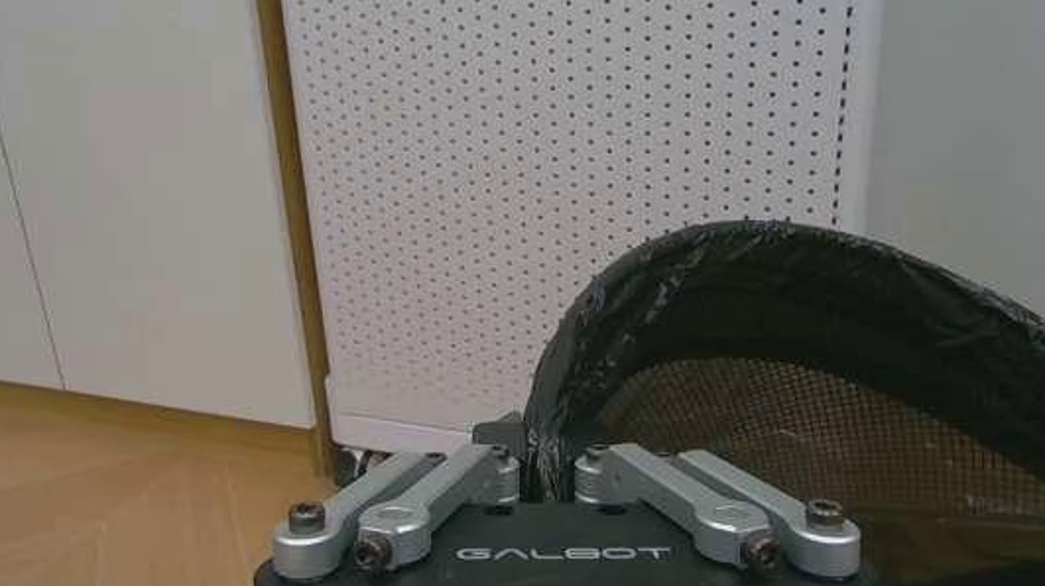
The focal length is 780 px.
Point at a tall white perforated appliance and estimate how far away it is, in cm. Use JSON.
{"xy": [585, 0], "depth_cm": 67.6}
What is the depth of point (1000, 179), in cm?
99.1
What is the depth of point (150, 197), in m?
0.895
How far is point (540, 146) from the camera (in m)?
0.730
